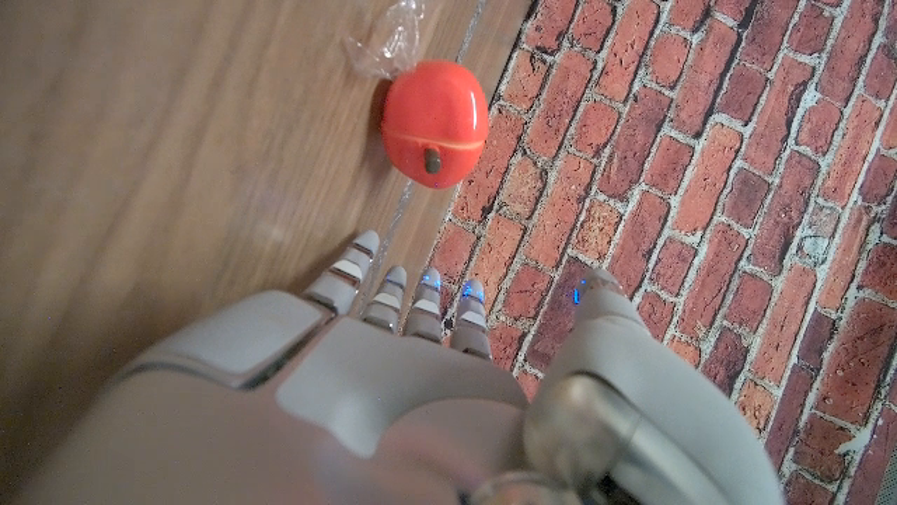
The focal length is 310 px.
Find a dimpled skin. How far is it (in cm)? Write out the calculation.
Position in the image: (435, 111)
Endpoints: (381, 124), (487, 124)
Apparent size = 487 - 381 = 106 px
Physical size ~ 5.3 cm
Distance = focal length * physical size / apparent size = 310 * 5.3 / 106 = 15.5 cm
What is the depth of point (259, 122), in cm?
9.4
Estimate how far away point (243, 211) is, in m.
0.100
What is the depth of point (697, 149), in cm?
52.2
